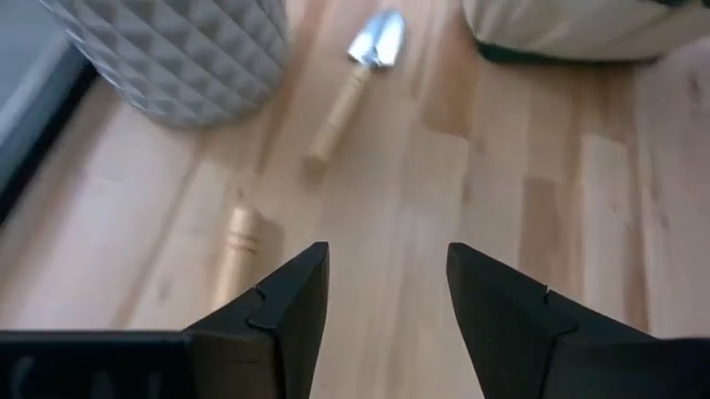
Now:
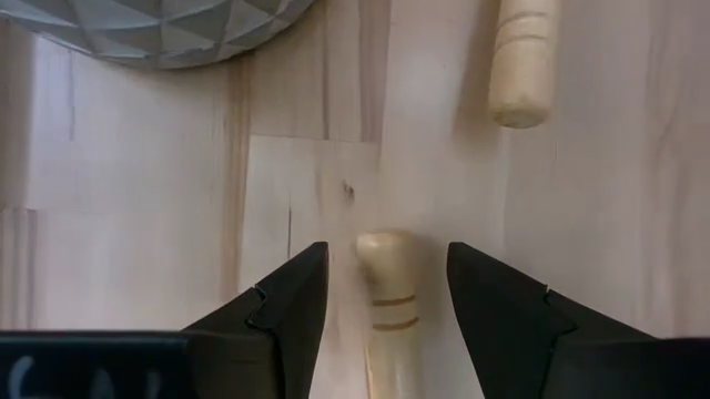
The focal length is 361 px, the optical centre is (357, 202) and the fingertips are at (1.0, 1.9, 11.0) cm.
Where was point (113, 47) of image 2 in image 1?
[154, 108]
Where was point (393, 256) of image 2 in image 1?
[248, 221]
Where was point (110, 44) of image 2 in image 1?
[153, 106]
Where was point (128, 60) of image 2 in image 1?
[158, 116]
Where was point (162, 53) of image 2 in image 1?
[173, 116]
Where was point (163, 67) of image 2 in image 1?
[172, 124]
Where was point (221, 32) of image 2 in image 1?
[201, 110]
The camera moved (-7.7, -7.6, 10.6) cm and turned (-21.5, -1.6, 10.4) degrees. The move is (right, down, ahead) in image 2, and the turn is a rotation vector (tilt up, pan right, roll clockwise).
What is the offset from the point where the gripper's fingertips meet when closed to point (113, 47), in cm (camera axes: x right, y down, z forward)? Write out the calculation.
In image 1: (154, 108)
Lens distortion: small
With the camera's turn undone = (154, 108) rotated by (21.5, 1.6, -10.4) degrees = (105, -9)
Shift in y = -9 - 47 = -56 px
Pixels from centre = -9 - 202 = -211 px
Depth = (focal length * move down - pixels from centre * move ahead) / shift = (361 * (-7.6) - (-211) * 10.6) / (-56) = (-2743.6 - (-2236.6)) / (-56) = -507 / (-56) = 9.1 cm
Right of the camera = (x - centre x) * depth / focal length = (113 - 357) * 9.1 / 361 = -6.2 cm
Down from the camera = (y - centre y) * depth / focal length = (47 - 202) * 9.1 / 361 = -3.9 cm
From the fingertips = (right, down, depth) - fingertips = (-6.2, -3.9, 9.1) - (1.0, 1.9, 11.0) = (-7.2, -5.8, -1.9) cm
Would the fingertips close on that exact spot? no
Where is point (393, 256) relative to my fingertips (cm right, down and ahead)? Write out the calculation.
In image 1: (248, 221)
Lens distortion: small
With the camera's turn undone = (248, 221) rotated by (21.5, 1.6, -10.4) degrees = (247, 102)
Shift in y = 102 - 256 = -154 px
Pixels from centre = 102 - 202 = -100 px
Depth = (focal length * move down - pixels from centre * move ahead) / shift = (361 * (-7.6) - (-100) * 10.6) / (-154) = (-2743.6 - (-1060)) / (-154) = -1683.6 / (-154) = 10.9 cm
Right of the camera = (x - centre x) * depth / focal length = (393 - 357) * 10.9 / 361 = 1.1 cm
Down from the camera = (y - centre y) * depth / focal length = (256 - 202) * 10.9 / 361 = 1.6 cm
From the fingertips = (right, down, depth) - fingertips = (1.1, 1.6, 10.9) - (1.0, 1.9, 11.0) = (0.1, -0.3, -0.1) cm
Would the fingertips close on that exact spot? yes
